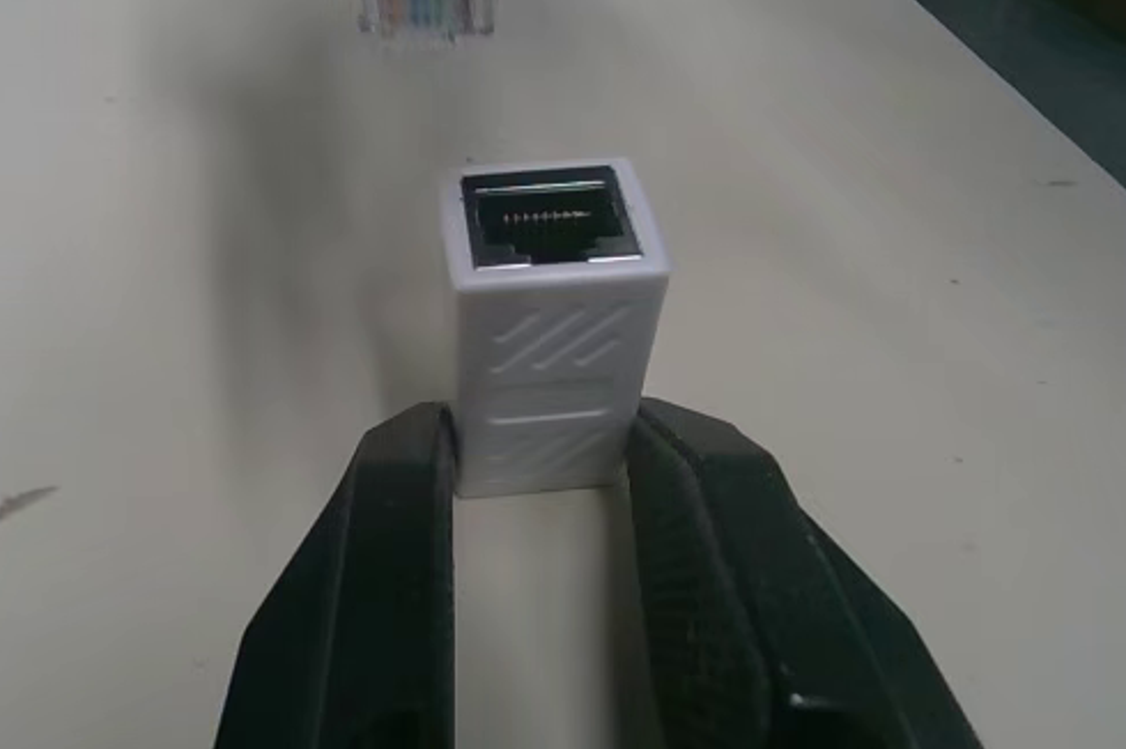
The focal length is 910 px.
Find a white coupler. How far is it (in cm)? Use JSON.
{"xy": [552, 334], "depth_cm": 8.7}
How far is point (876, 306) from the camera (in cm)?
12.4
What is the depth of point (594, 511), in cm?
10.3
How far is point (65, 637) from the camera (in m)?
0.092
